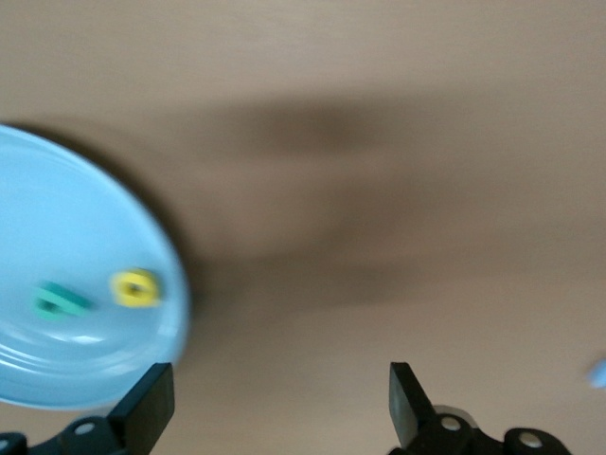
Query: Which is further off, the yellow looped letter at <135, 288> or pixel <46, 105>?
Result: The yellow looped letter at <135, 288> is the more distant one.
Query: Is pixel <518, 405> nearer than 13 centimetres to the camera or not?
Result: No
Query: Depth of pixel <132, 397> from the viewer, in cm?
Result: Somewhere near 12.0 centimetres.
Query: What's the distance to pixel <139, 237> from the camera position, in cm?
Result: Roughly 22.4 centimetres.
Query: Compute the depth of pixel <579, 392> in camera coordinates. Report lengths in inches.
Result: Close to 11.1 inches.
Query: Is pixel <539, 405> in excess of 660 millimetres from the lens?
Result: No
